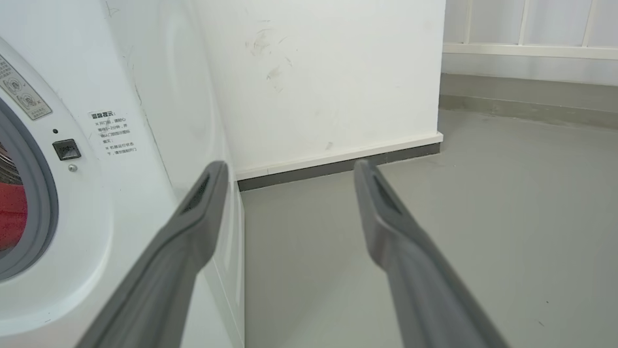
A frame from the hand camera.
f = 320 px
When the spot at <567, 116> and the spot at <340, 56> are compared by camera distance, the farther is the spot at <567, 116>.
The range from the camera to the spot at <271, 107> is 0.968 m.
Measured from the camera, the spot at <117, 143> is 0.317 m away.
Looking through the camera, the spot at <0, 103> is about 0.294 m away.
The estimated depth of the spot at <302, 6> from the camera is 0.834 m.
